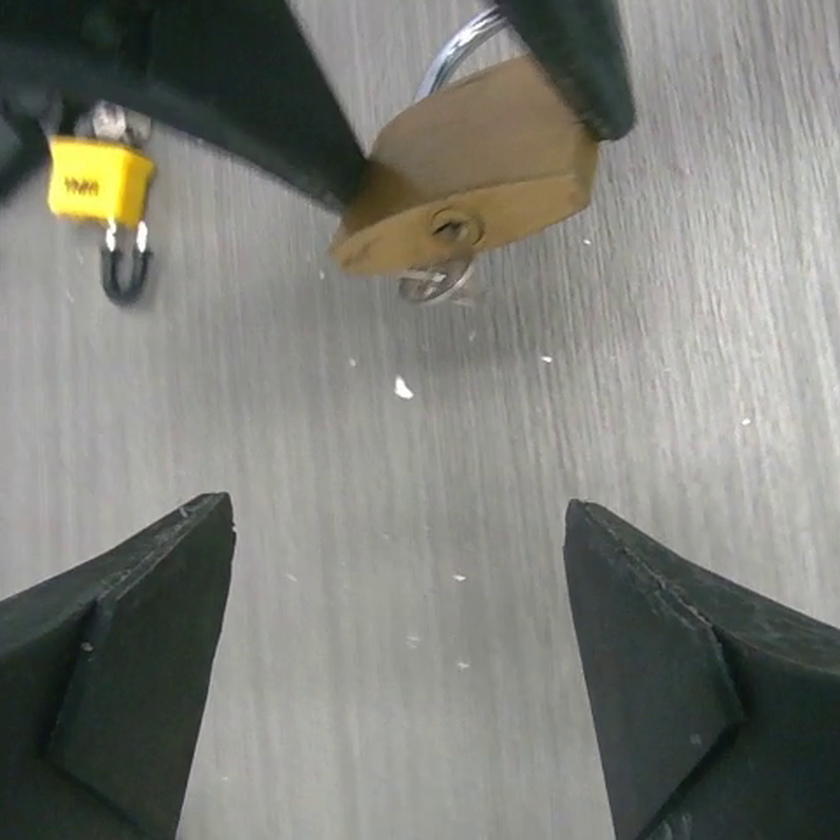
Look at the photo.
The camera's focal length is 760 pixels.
Operator: With the origin at the brass padlock at (483, 158) and x increasing to the left in the image, is the small yellow padlock at (102, 170)'s x coordinate positive or negative?
Robot: positive
Operator: If the small yellow padlock at (102, 170) and the brass padlock at (483, 158) were packed into a tray keeping their left-to-right order from the photo, which end would the brass padlock at (483, 158) go in, right or left?
Robot: right
